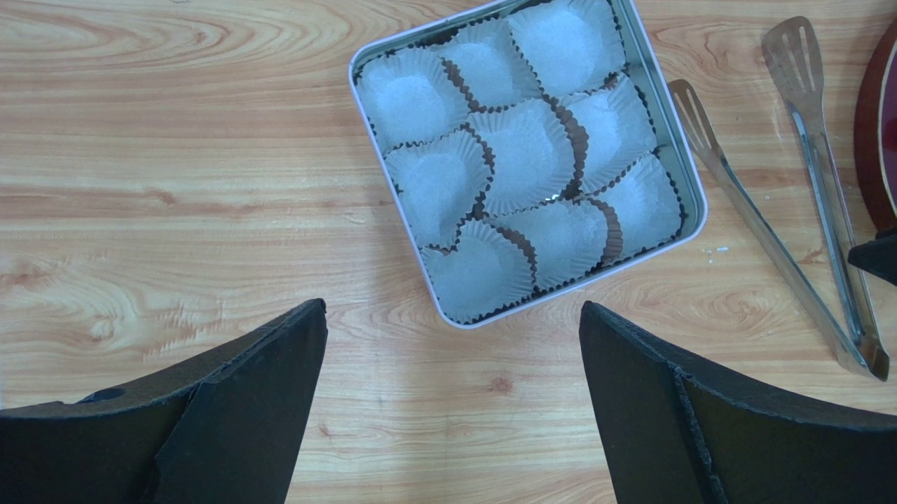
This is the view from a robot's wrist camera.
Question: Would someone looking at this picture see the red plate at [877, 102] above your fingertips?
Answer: yes

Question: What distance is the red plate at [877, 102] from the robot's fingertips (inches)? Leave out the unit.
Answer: 15.0

